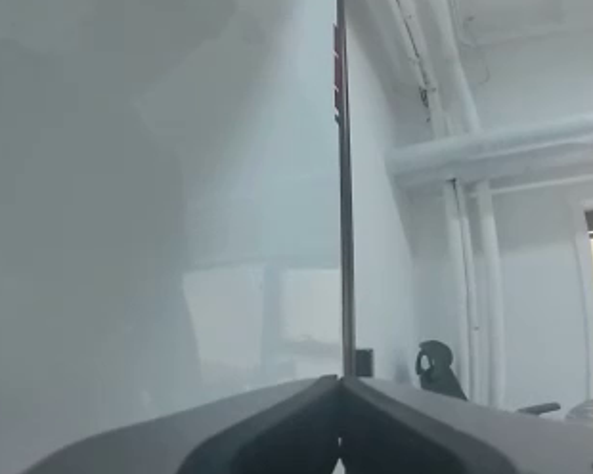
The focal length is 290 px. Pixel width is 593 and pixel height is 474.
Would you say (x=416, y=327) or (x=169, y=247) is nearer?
(x=169, y=247)

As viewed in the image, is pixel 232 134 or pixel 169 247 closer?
pixel 169 247

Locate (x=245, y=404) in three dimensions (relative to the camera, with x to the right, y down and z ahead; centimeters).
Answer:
(-1.7, 5.1, 8.2)

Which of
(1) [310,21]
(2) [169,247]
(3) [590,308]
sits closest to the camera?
(2) [169,247]

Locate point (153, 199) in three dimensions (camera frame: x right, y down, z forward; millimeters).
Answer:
(-64, -16, 125)

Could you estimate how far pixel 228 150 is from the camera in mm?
167

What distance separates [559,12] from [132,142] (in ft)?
9.215

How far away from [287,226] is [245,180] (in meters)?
0.047

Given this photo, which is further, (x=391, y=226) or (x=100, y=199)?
(x=391, y=226)

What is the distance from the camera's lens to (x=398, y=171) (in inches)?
63.09

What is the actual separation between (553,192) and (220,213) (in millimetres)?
2051

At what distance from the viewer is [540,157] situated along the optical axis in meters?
1.184

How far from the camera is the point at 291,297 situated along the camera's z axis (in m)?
0.199

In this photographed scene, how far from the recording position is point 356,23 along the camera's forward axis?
1.518 m

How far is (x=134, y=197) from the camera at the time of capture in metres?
0.117

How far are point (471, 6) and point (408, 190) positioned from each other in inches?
60.58

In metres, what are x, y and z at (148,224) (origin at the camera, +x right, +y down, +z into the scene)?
(-0.065, -0.005, 0.122)

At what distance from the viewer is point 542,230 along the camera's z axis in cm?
137.3

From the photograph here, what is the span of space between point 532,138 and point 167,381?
1678 millimetres

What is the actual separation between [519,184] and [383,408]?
2.012 meters

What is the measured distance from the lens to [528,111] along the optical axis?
1.430 metres

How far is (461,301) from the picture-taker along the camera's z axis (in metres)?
1.426

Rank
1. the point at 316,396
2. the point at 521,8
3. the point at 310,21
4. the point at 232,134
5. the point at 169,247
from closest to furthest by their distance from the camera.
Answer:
the point at 316,396 < the point at 169,247 < the point at 232,134 < the point at 310,21 < the point at 521,8
